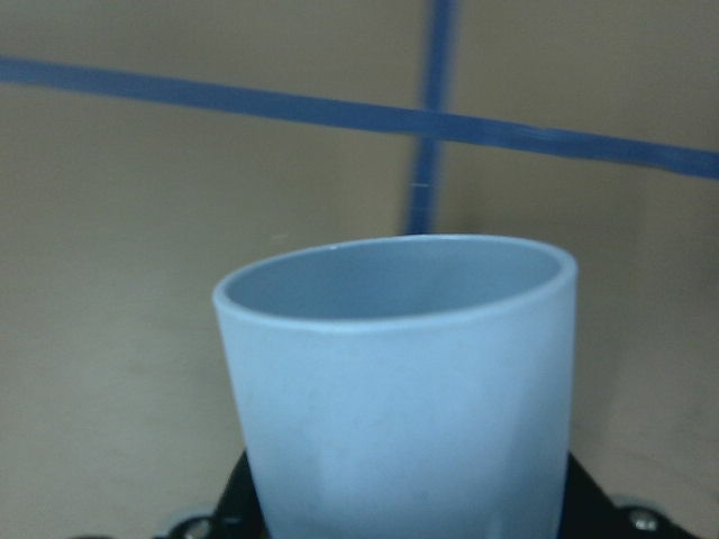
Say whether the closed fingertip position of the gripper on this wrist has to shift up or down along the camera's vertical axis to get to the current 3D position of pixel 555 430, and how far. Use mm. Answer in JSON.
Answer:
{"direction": "up", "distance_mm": 19}

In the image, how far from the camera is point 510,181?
19.9 cm

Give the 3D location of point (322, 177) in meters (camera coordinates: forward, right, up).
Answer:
(0.202, -0.015, 0.036)

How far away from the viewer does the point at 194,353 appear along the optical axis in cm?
20.7

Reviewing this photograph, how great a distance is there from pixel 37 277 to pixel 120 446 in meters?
0.07

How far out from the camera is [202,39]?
0.20 meters

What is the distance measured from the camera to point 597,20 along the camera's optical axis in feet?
0.64

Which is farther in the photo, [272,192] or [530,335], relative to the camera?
[272,192]

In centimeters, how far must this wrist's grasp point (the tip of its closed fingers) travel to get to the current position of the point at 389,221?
8.7

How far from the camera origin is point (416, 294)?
157mm

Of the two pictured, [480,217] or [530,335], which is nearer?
[530,335]

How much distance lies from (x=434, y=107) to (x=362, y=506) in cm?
15.0

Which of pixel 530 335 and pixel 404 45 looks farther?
pixel 404 45

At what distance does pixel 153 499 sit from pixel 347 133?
0.17m

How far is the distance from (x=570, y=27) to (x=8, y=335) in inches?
9.87

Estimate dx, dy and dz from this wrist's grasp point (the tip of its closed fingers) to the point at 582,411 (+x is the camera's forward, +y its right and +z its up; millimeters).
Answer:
(41, 73, 4)

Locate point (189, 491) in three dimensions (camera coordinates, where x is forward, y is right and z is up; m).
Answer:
(0.209, -0.069, -0.088)

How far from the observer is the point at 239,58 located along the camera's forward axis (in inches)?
7.92

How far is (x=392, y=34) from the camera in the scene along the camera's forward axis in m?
0.20

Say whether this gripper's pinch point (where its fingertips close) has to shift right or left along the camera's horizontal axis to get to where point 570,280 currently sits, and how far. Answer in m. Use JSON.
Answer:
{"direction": "right", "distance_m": 0.063}

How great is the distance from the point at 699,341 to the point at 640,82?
3.98 inches

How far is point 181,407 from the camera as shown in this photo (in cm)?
20.8

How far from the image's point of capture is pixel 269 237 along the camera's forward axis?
8.02 inches

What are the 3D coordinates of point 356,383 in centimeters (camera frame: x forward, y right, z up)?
(9.0, -0.1, -1.9)

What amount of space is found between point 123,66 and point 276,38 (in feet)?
0.20
